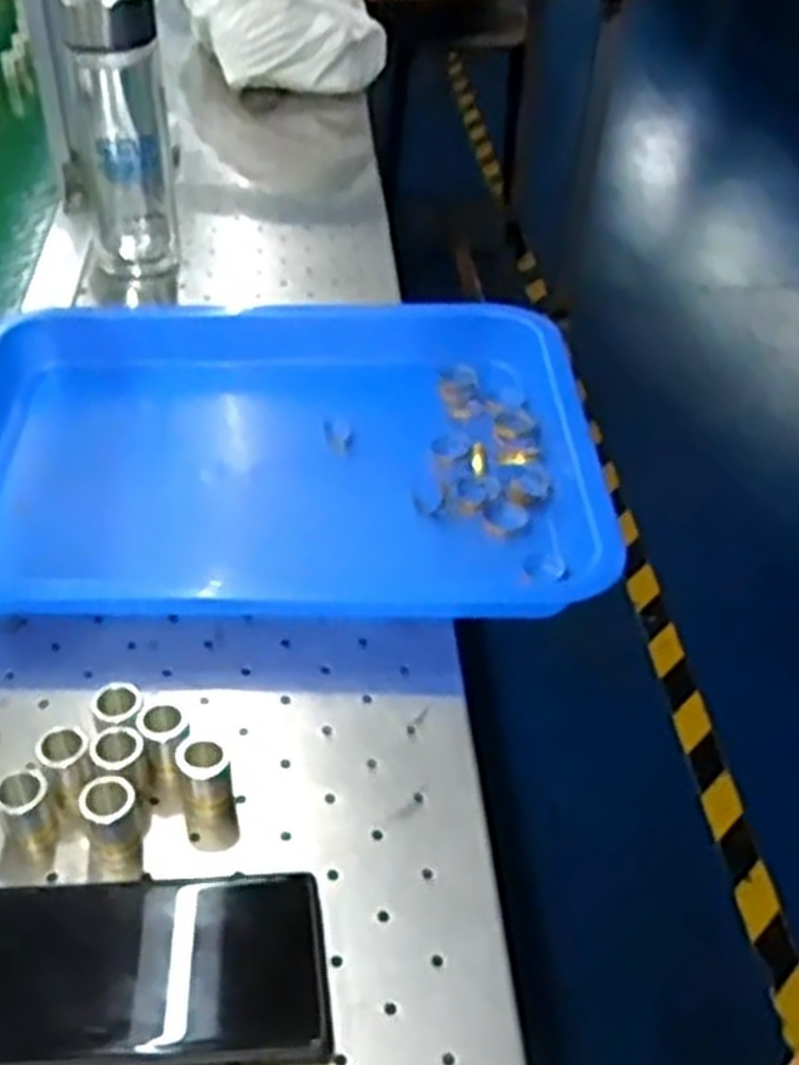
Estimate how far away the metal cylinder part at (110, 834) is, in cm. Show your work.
Endpoints: (103, 775), (124, 881)
Real size ≈ 4.5 cm
Size in pixels = √((124 - 103)² + (881 - 775)²) = 108 px
Focal length ≈ 1080 px
Distance = focal length · real size / size in pixels = 1080 · 4.5 / 108 = 45.0 cm
